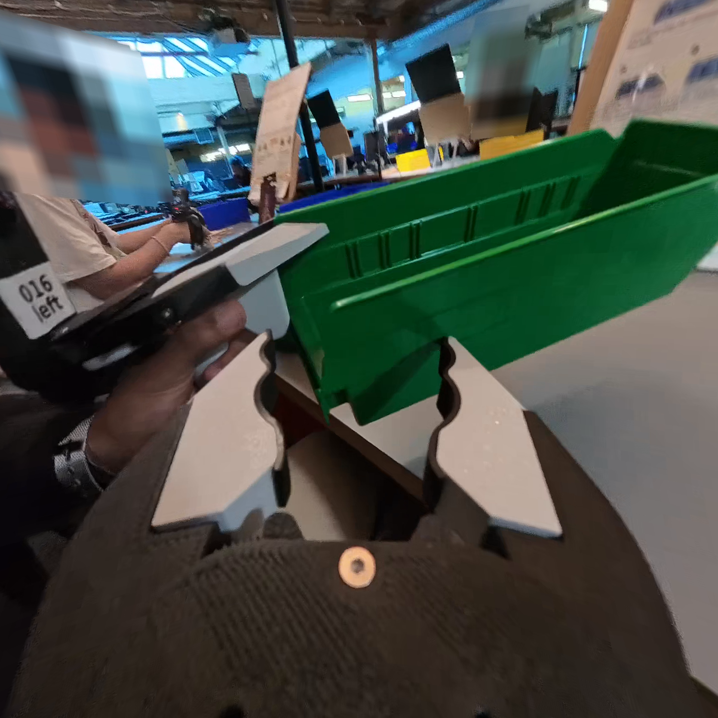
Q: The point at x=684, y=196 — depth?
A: The z-distance from the camera to the point at x=684, y=196 is 0.141 metres.
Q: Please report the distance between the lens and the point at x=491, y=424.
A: From where the picture was taken, the point at x=491, y=424 is about 0.083 metres away.
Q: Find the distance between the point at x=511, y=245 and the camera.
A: The depth at the point at x=511, y=245 is 0.123 metres.
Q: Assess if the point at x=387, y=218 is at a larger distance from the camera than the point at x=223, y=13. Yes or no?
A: no
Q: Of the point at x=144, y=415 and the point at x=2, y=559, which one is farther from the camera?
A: Comparing the point at x=2, y=559 with the point at x=144, y=415, the object at greater depth is the point at x=2, y=559.
